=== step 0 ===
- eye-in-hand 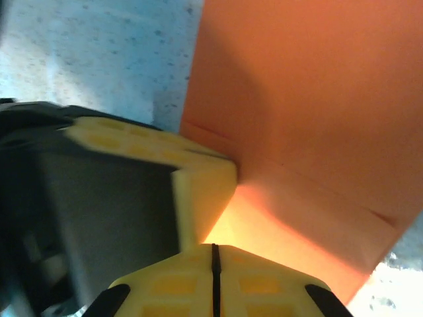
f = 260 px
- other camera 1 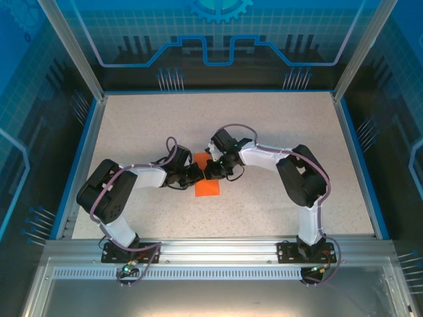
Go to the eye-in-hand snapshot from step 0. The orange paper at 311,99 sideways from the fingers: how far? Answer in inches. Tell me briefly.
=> About 1.3 inches right, I think.
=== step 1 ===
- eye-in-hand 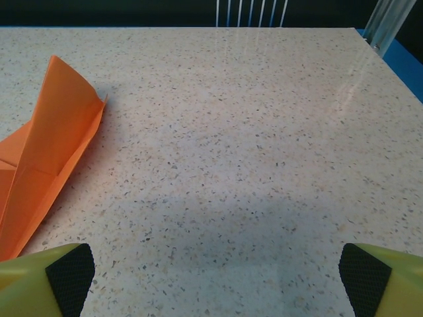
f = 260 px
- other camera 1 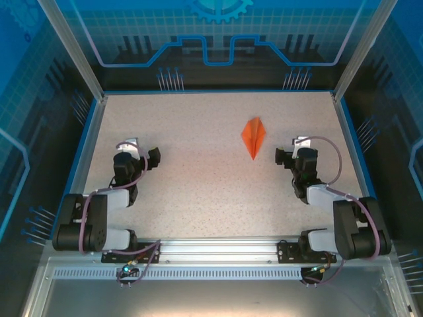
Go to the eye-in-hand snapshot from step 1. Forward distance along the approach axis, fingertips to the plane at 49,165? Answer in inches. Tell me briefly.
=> 4.6 inches in the pointing direction.
